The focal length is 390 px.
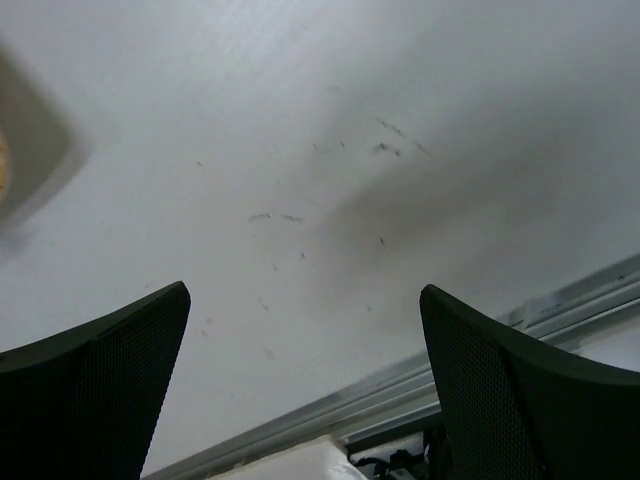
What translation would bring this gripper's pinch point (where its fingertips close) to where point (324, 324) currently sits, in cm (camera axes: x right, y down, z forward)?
(0.9, 3.7, 11.8)

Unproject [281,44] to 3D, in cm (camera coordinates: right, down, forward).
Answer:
(-1.9, -9.6, 18.5)

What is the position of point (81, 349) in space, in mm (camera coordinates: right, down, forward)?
(-52, 22, 84)

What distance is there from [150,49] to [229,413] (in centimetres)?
28.8

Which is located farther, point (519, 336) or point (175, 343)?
point (175, 343)

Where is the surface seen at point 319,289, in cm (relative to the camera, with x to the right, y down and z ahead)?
(-0.1, 2.8, 25.2)

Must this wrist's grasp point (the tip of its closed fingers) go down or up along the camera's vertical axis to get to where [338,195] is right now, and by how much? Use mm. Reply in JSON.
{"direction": "up", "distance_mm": 44}

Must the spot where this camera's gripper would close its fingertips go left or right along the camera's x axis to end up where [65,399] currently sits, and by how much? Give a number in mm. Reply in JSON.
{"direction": "left", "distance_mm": 45}

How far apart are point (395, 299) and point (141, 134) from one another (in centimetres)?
18.0

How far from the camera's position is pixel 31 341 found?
0.352 meters

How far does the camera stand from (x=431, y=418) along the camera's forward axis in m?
0.292

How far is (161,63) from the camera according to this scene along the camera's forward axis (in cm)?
20.2

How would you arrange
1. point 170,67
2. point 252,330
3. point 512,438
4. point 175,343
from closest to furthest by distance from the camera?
point 512,438 → point 175,343 → point 170,67 → point 252,330

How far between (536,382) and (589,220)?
0.163m

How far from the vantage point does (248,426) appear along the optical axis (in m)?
0.348

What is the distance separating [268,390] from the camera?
0.316 meters

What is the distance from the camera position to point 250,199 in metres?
0.230

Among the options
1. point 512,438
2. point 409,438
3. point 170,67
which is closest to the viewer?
point 512,438

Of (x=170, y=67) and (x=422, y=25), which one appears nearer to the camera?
(x=422, y=25)

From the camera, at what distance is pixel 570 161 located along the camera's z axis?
184 mm

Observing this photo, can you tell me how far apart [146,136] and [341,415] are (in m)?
0.250

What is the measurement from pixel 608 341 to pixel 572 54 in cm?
16.2

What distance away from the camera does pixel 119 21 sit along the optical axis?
0.645ft

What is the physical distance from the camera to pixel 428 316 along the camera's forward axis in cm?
13.8

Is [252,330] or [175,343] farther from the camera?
[252,330]

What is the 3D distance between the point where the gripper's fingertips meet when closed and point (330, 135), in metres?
0.090

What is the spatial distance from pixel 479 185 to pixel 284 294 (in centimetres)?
13.7
